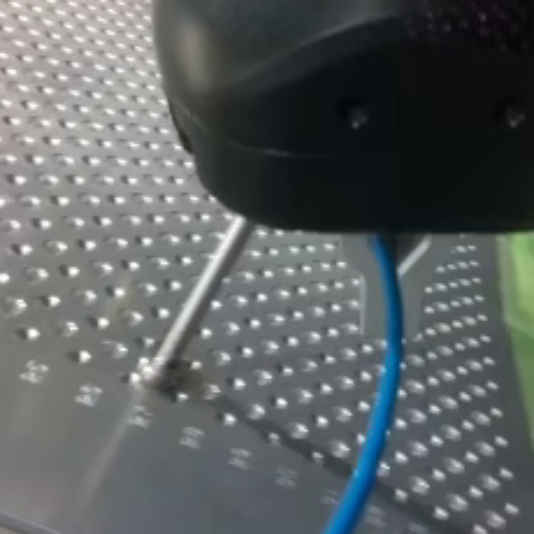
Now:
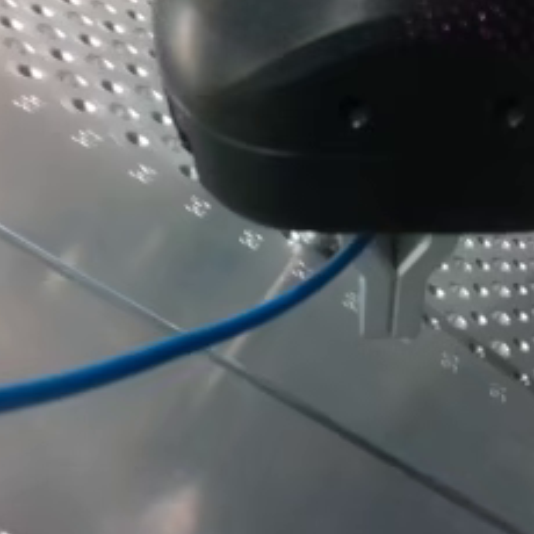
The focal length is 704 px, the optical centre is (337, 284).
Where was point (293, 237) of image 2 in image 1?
[130, 380]
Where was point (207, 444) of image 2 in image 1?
out of view
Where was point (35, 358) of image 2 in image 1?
out of view
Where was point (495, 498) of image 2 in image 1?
out of view
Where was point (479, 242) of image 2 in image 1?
[325, 332]
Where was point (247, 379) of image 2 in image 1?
out of view
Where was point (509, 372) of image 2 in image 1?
[343, 473]
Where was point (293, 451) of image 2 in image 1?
out of view
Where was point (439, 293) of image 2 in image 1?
[280, 402]
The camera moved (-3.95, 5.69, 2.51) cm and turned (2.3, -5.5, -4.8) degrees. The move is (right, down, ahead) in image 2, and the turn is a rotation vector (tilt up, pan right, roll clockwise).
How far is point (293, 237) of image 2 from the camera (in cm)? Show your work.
In image 1: (130, 380)
Lens distortion: small
Without the rotation = (130, 380) rotated by (-2.3, 5.5, 4.8) degrees = (192, 392)
Shift in y = 392 − 237 = 155 px
Pixels from centre = 392 − 284 = 108 px
Depth = (focal length × move down − pixels from centre × move ahead) ÷ shift = (704 × 5.69 − 108 × 2.51) ÷ 155 = (4005.76 − 271.08) ÷ 155 = 3734.68 ÷ 155 = 24.1 cm
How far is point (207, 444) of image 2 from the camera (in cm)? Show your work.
In image 1: out of view, so can't triangulate
Depth ≈ 16.5 cm
